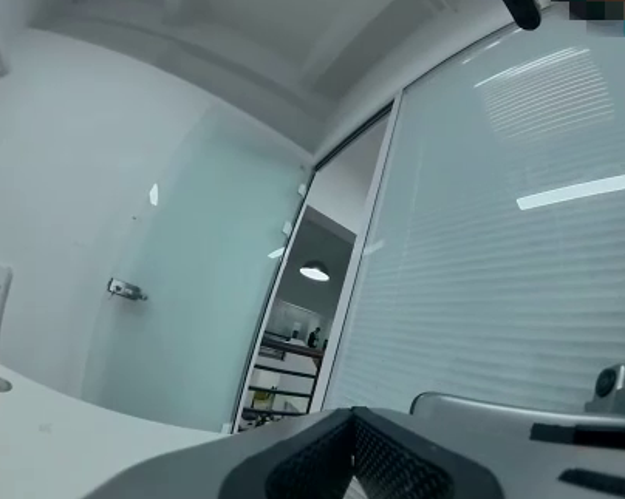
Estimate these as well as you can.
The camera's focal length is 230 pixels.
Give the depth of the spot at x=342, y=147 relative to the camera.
1.53 meters
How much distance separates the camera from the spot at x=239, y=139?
1.57 meters
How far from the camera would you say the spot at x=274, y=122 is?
1.89 meters
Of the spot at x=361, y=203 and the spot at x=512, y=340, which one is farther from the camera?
the spot at x=361, y=203
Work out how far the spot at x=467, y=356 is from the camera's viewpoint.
0.33 meters
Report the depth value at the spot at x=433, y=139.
0.68 meters
